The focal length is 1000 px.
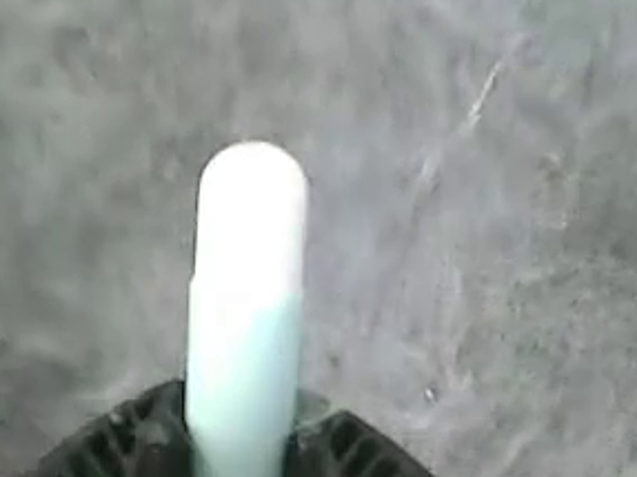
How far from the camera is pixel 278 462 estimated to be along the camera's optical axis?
131 mm

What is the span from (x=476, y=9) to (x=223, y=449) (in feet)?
0.476

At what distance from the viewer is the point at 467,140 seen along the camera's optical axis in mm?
236

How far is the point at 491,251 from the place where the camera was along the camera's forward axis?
0.233 metres

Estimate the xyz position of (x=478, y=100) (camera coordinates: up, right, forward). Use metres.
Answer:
(0.032, 0.038, 0.236)

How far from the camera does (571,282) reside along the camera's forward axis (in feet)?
0.762

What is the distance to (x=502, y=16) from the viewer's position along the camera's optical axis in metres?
0.237

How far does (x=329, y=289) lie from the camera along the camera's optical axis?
0.235 metres

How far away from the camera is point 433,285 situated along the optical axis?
0.233 metres

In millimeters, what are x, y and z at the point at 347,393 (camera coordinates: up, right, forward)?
(-36, 7, 233)

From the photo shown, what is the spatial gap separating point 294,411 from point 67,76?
0.455ft

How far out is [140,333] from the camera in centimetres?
23.7

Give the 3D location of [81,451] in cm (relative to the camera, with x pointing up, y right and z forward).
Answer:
(-2.5, -2.8, 11.8)

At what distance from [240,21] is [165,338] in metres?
0.078

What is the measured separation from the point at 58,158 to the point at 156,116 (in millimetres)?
26

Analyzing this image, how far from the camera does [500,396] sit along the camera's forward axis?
0.231m

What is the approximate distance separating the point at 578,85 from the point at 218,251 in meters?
0.137
